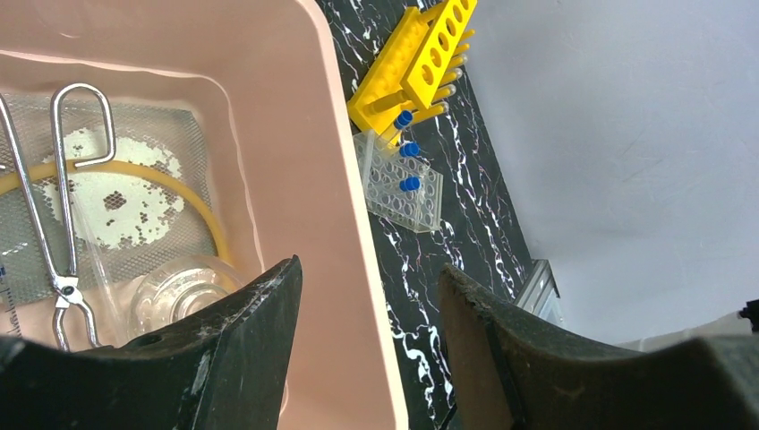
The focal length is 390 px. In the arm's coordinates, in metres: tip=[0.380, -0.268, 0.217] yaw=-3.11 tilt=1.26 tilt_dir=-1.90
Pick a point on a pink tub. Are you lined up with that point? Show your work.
Pink tub: at (345, 268)
Spot straight below the gripper: (200, 282)
Gap right in the image ≈ 0.052 m
Gap up in the image ≈ 0.008 m
Image right, in the arm's axes = (cos(yaw), sin(yaw)) = (cos(-3.11), sin(-3.11)) = (-1.000, -0.032)
Image up, in the arm's axes = (-sin(yaw), cos(yaw)) = (0.032, -1.000)
Move = gap right × image right + gap up × image up = 0.052 × (-1.000, -0.032) + 0.008 × (0.032, -1.000) = (-0.052, -0.010) m
New position = tip + move = (0.380, -0.268) + (-0.052, -0.010) = (0.328, -0.278) m
Distance to move = √((-0.052)² + (-0.010)²) = 0.053 m
Lined up (within 0.02 m)? 0.053 ≥ 0.02, so no
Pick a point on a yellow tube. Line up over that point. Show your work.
Yellow tube: at (151, 174)
Spot straight below the gripper: (200, 282)
Gap right in the image ≈ -0.030 m
Gap up in the image ≈ 0.072 m
Image right, in the arm's axes = (cos(yaw), sin(yaw)) = (cos(-3.11), sin(-3.11)) = (-1.000, -0.032)
Image up, in the arm's axes = (-sin(yaw), cos(yaw)) = (0.032, -1.000)
Move = gap right × image right + gap up × image up = -0.030 × (-1.000, -0.032) + 0.072 × (0.032, -1.000) = (0.032, -0.071) m
New position = tip + move = (0.380, -0.268) + (0.032, -0.071) = (0.412, -0.339) m
Distance to move = √(0.032² + (-0.071)²) = 0.078 m
Lined up before moving (within 0.02 m)? 0.078 ≥ 0.02, so no
